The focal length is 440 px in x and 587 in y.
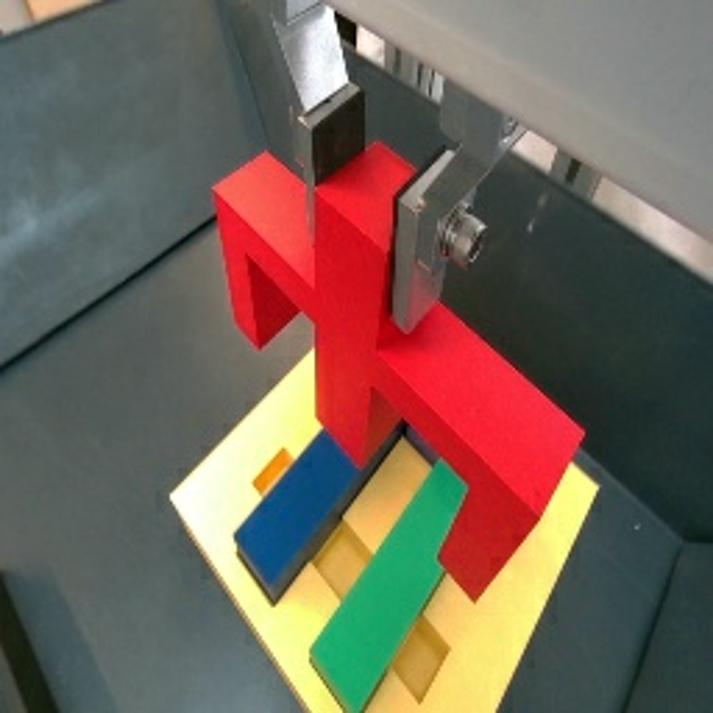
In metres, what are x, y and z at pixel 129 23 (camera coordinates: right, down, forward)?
(-0.244, -0.278, 0.479)

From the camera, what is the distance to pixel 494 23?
67 mm

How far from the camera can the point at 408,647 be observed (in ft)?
0.970

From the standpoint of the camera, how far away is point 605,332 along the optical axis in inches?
14.20

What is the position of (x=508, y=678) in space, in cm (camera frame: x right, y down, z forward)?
(10.0, 15.1, 26.9)

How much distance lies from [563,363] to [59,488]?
17.75 inches

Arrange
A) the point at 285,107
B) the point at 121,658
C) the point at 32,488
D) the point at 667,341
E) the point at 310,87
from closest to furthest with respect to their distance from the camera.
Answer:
the point at 310,87 < the point at 121,658 < the point at 667,341 < the point at 32,488 < the point at 285,107

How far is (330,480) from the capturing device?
29.7cm

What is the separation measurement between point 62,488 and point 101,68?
1.094 feet

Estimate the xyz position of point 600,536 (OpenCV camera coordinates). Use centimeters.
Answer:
(21.6, 11.6, 37.1)

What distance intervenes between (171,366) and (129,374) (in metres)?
0.040

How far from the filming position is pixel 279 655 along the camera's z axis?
0.886ft

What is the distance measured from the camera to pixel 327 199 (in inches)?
5.27

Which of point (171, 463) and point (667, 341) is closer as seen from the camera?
point (667, 341)

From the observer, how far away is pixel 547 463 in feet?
0.433

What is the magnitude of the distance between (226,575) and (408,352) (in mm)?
207

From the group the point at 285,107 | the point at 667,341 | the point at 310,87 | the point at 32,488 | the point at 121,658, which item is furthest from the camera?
the point at 285,107

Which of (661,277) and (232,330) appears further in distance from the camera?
(232,330)

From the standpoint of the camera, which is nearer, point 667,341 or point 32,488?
point 667,341

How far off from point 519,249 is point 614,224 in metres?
0.076

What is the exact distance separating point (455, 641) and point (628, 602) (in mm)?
170

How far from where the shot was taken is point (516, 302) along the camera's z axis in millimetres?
408

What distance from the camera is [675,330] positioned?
32.6cm
